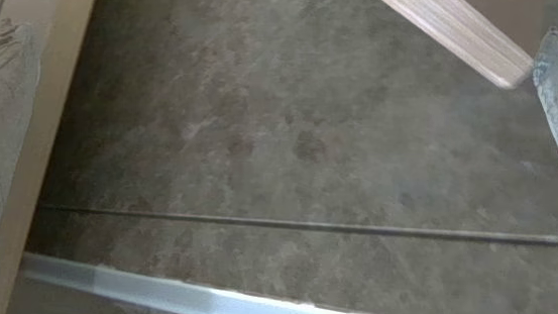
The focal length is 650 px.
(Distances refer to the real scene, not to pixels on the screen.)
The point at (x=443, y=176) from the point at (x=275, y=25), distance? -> 219 millimetres
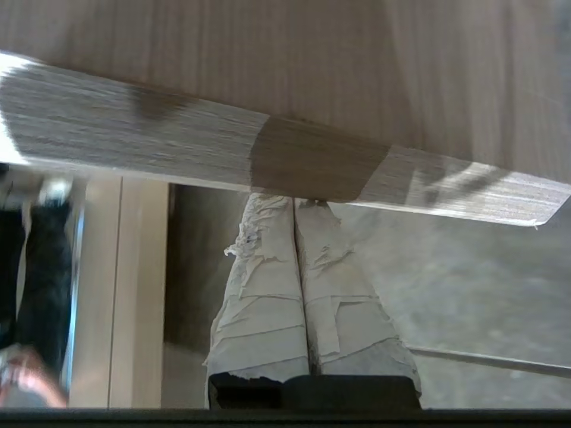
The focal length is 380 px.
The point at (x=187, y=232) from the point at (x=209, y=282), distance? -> 123 millimetres
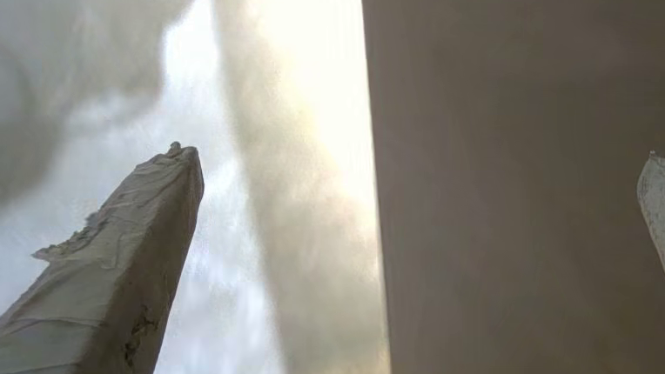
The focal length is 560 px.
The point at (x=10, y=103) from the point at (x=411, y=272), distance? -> 408 millimetres
